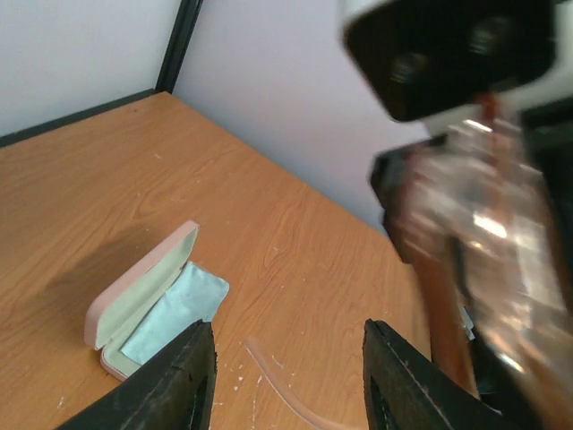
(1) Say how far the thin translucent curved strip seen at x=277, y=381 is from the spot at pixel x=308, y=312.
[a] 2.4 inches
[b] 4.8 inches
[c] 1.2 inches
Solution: [b]
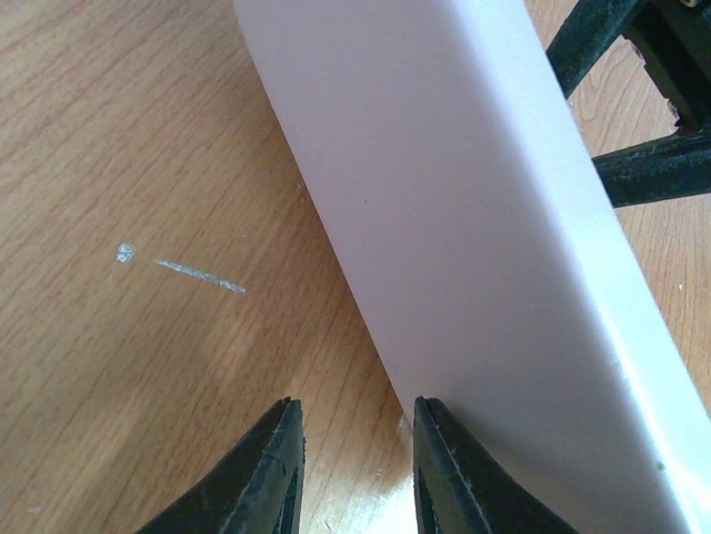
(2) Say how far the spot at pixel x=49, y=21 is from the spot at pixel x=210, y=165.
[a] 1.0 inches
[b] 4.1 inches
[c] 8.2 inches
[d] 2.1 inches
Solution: [d]
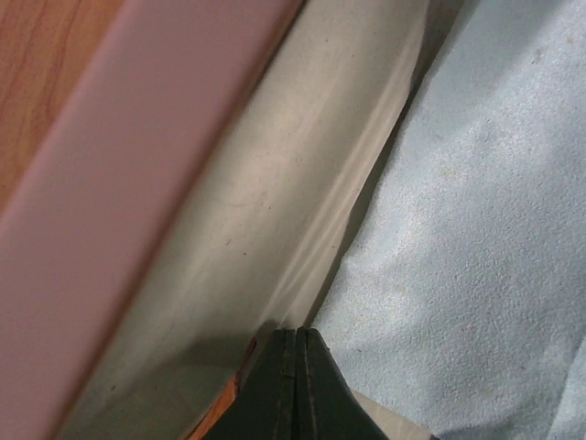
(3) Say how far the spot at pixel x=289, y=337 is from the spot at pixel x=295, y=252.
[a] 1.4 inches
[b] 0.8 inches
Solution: [b]
